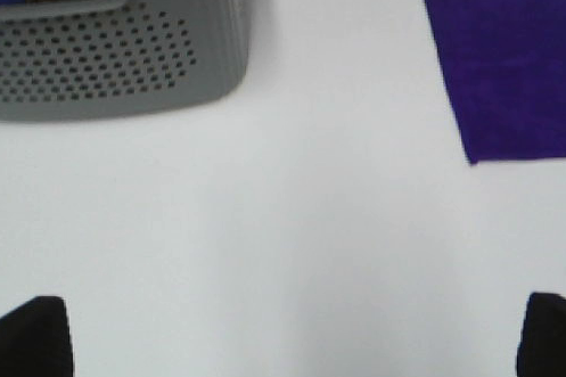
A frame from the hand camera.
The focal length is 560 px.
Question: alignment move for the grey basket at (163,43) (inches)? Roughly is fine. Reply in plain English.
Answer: Pointing the fingers straight at the grey basket at (163,43) calls for a shift of 3 in left and 1 in up.

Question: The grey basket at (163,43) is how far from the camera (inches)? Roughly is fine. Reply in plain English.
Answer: The depth of the grey basket at (163,43) is 15 in.

